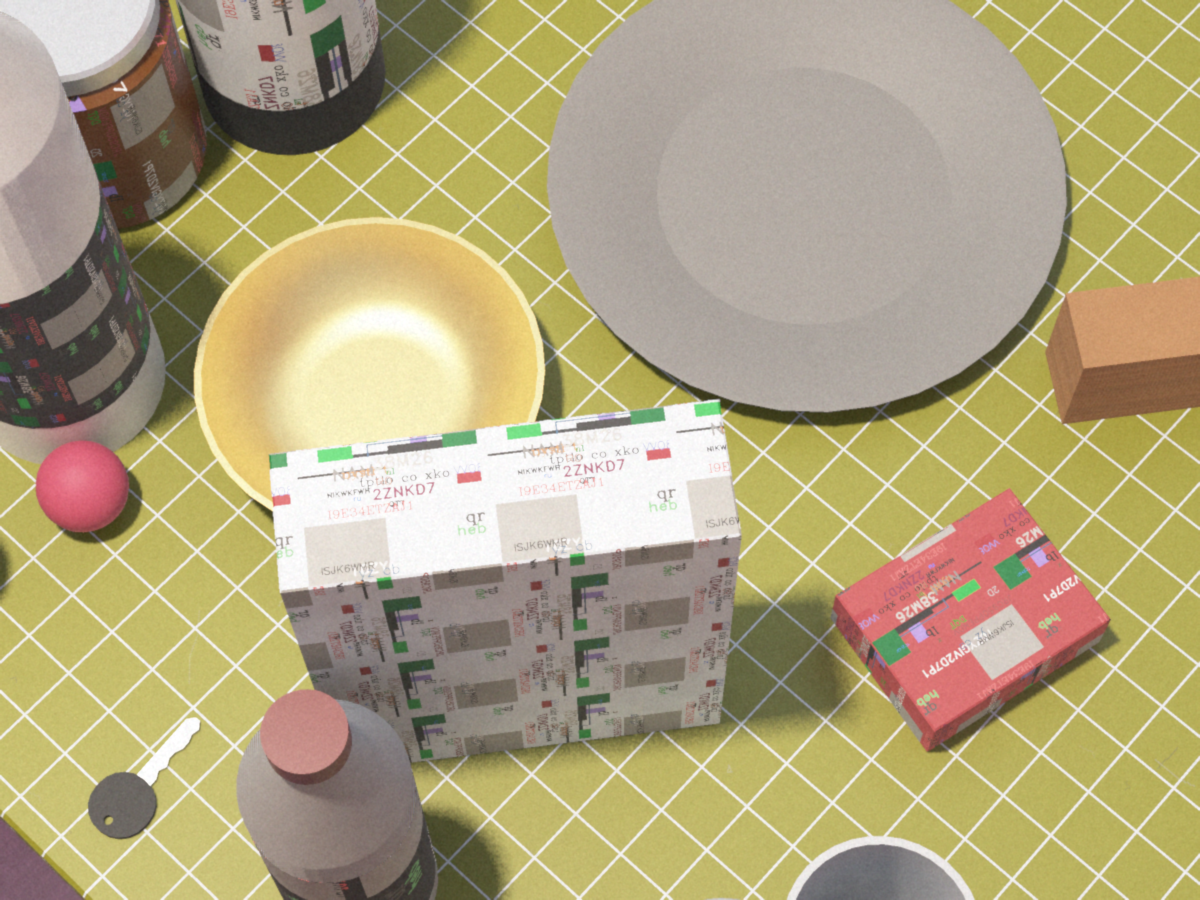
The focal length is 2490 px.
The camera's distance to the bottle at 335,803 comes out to 34.1 inches.
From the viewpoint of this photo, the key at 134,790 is 41.1 inches away.
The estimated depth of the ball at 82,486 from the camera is 41.8 inches.
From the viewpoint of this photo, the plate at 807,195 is 45.5 inches away.
